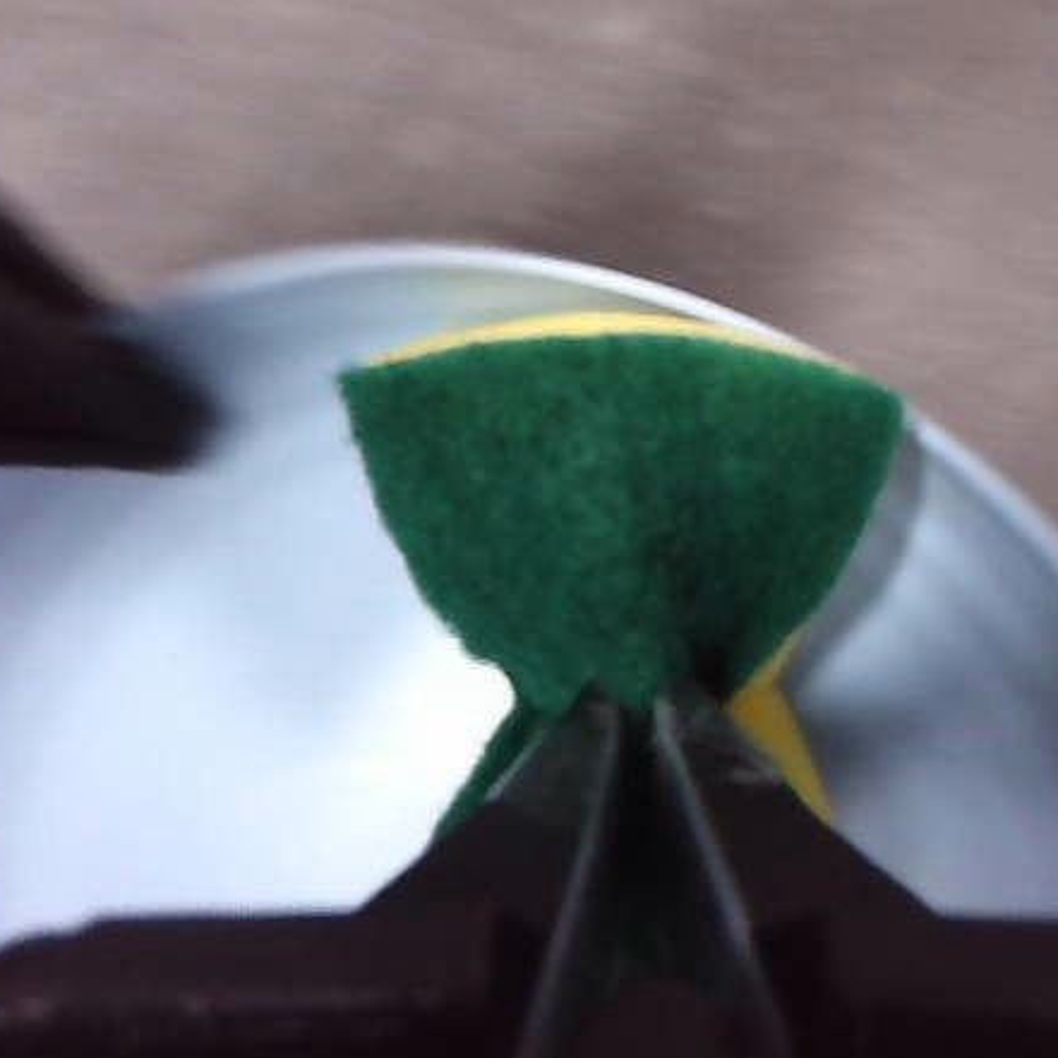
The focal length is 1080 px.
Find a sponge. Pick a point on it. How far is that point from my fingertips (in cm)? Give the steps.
Where the fingertips would meet: at (637, 704), depth ~ 13.4 cm
Sponge: at (622, 497), depth ~ 13.1 cm
Forward = object depth - fingertip depth = 13.1 - 13.4 = -0.3 cm
Right of the fingertips ~ -0.2 cm
Down from the fingertips ~ -2.6 cm
Total distance = sqrt(forward**2 + right**2 + down**2) = sqrt((-0.3)**2 + (-0.2)**2 + (-2.6)**2) = 2.6 cm
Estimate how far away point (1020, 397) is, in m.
0.319
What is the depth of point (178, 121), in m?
0.390
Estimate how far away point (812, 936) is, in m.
0.062
